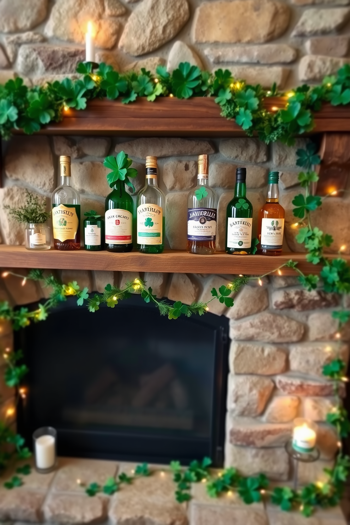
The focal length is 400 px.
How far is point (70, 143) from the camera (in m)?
1.264
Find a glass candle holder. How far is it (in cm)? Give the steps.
Location: (45, 449)
Endpoints: (45, 427), (45, 473)
Size in pixels = 473 − 427 = 46 px
Physical size ≈ 16.1 cm
Distance = focal length × physical size / size in pixels = 400 × 16.1 / 46 = 140.0 cm
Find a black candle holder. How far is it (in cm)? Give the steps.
Location: (300, 458)
Endpoints: (292, 439), (296, 490)
Size in pixels = √((296 − 292)² + (490 − 439)²) = 51 px
Physical size ≈ 15.8 cm
Distance = focal length × physical size / size in pixels = 400 × 15.8 / 51 = 123.9 cm
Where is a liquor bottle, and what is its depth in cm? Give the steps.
Location: (201, 213)
Endpoints: (200, 253), (203, 155)
Size in pixels = √((203 − 200)² + (253 − 155)²) = 98 px
Physical size ≈ 29.0 cm
Distance = focal length × physical size / size in pixels = 400 × 29.0 / 98 = 118.4 cm
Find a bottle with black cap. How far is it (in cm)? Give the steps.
Location: (239, 219)
Endpoints: (238, 254), (241, 167)
Size in pixels = √((241 − 238)² + (254 − 167)²) = 87 px
Physical size ≈ 25.6 cm
Distance = focal length × physical size / size in pixels = 400 × 25.6 / 87 = 117.7 cm
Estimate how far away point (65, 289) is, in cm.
127.1
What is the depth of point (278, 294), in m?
1.267
